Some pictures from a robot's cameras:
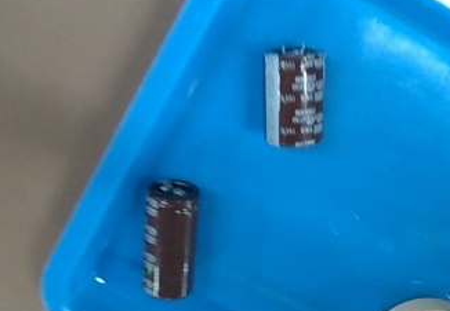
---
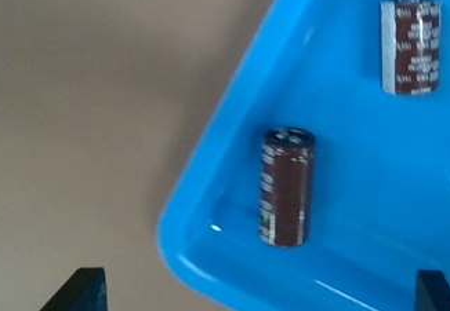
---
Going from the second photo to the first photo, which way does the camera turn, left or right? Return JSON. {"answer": "right"}
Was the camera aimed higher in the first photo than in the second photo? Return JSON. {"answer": "yes"}
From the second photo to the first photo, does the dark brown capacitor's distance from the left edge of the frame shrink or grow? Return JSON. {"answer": "shrink"}
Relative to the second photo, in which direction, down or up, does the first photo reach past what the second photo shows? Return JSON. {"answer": "up"}
